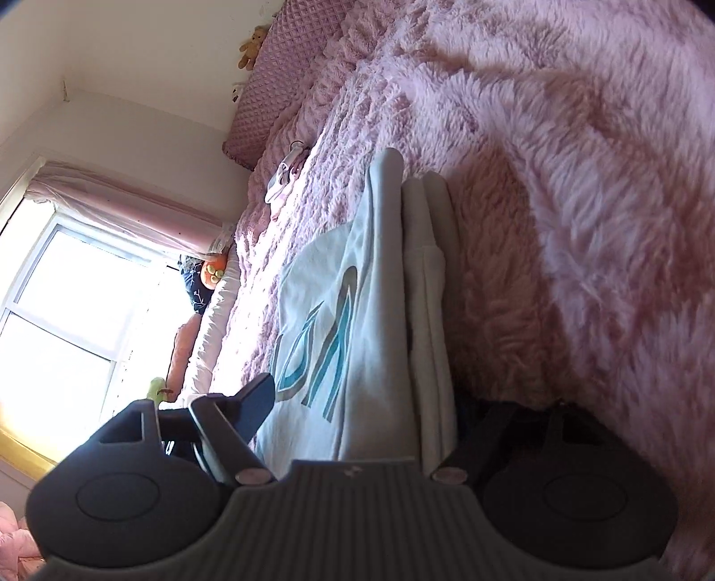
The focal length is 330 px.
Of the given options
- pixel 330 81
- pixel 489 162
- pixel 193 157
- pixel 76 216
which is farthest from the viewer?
pixel 193 157

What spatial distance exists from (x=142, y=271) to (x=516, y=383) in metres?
2.693

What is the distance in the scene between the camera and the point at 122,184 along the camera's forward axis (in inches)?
61.72

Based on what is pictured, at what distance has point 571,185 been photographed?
0.089 meters

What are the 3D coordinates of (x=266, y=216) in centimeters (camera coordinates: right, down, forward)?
(-42.1, -40.5, 154.3)

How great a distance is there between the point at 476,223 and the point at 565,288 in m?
0.063

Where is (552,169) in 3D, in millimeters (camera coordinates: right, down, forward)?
(72, -48, 99)

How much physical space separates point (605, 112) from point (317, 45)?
1.841 meters

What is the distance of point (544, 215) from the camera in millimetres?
100

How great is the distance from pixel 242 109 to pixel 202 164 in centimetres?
45.9

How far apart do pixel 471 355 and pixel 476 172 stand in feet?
0.302

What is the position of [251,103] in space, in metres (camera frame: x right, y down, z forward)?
(-0.635, -1.230, 1.762)

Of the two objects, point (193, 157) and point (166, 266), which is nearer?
point (193, 157)

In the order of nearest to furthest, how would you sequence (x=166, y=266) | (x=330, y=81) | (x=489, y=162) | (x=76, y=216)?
(x=489, y=162)
(x=330, y=81)
(x=76, y=216)
(x=166, y=266)

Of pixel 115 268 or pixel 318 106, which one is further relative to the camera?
pixel 115 268

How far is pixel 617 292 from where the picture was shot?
6.7 centimetres

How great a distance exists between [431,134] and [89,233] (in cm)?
281.5

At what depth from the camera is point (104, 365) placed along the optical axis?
1768 millimetres

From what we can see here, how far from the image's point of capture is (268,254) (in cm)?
102.3

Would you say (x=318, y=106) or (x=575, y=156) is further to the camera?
(x=318, y=106)

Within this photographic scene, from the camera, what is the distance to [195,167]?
1.918 m

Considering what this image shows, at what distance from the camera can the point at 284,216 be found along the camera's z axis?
42.54 inches

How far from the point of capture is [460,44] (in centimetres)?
21.7
